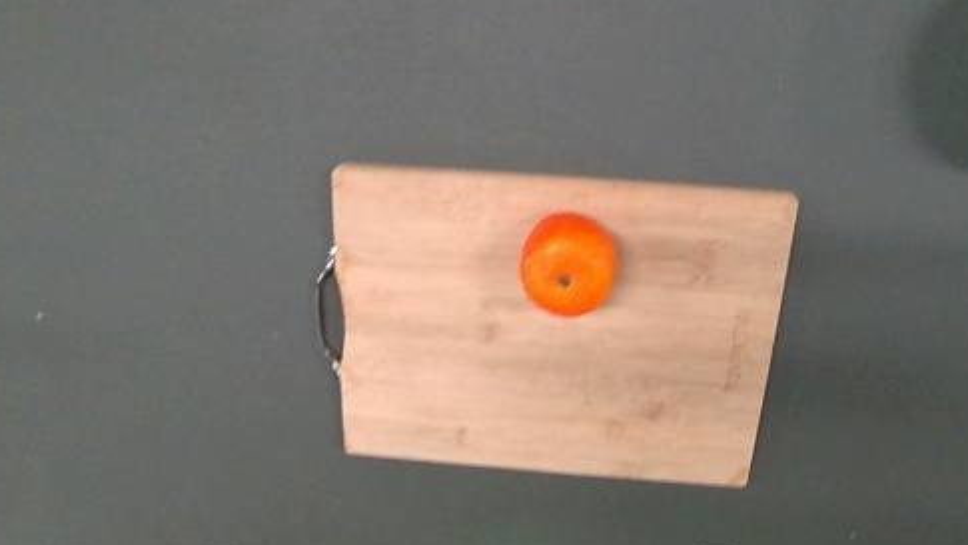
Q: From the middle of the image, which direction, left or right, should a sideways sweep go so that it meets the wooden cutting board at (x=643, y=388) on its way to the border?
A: right
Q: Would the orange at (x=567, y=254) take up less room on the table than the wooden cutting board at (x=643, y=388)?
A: yes
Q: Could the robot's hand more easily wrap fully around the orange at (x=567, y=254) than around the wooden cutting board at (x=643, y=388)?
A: yes
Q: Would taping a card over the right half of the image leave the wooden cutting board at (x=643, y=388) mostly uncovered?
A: no
